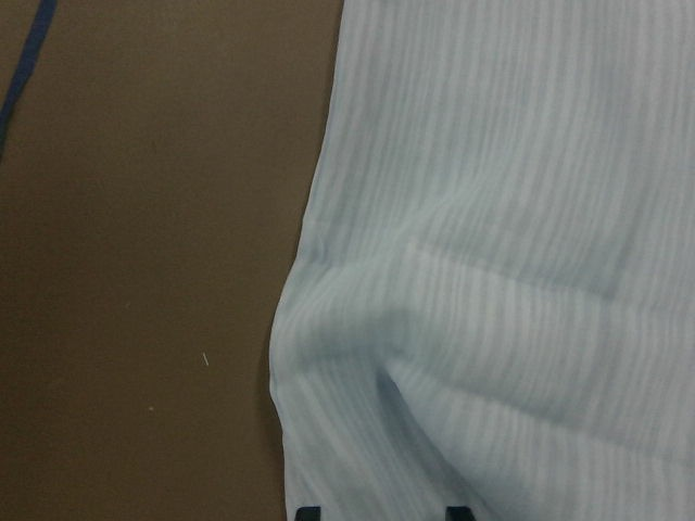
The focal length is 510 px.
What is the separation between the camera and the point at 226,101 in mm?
203

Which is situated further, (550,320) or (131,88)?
(131,88)

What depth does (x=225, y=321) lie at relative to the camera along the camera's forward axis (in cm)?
18.7

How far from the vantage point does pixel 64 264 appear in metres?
0.205

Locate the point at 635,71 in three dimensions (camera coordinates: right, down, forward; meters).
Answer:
(0.098, -0.066, 0.171)

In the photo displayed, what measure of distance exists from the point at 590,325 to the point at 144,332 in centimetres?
15.7

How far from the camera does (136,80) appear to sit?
8.42 inches

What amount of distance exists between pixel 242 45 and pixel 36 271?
4.95 inches

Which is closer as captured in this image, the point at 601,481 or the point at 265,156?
the point at 601,481

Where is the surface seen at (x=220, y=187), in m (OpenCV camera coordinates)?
(-0.049, -0.030, 0.197)

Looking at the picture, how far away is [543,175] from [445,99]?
0.146 feet

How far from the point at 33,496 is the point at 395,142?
7.46 inches

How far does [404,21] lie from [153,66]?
10.6cm

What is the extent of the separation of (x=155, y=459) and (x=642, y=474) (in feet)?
0.526

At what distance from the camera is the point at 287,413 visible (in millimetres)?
171

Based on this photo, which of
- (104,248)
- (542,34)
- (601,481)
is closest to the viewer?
(601,481)

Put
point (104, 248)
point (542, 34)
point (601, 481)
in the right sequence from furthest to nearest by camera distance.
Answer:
1. point (104, 248)
2. point (542, 34)
3. point (601, 481)

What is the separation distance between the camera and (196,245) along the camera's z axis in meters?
0.194

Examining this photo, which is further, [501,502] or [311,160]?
[311,160]

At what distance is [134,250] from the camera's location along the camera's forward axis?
7.84 inches

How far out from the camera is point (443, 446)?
16.1 centimetres

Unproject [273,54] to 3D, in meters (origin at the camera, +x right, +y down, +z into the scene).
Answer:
(-0.030, -0.084, 0.203)

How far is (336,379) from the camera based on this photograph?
173mm
